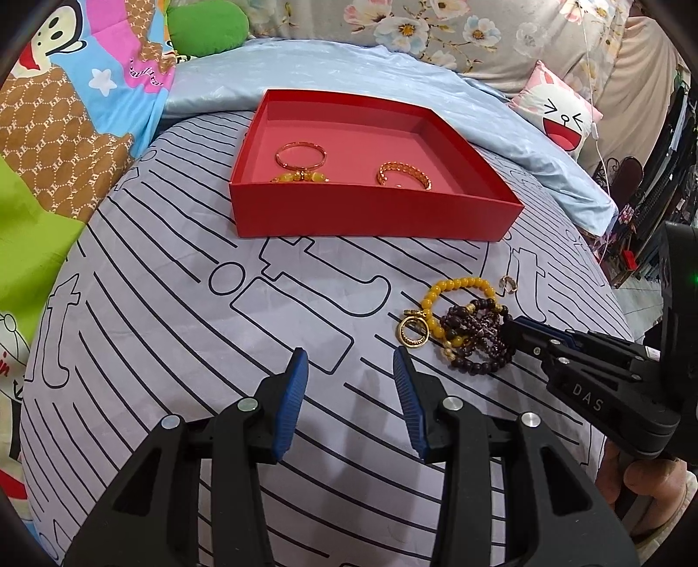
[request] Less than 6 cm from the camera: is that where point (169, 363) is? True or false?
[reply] False
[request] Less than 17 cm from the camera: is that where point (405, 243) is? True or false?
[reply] False
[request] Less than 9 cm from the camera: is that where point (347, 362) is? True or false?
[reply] False
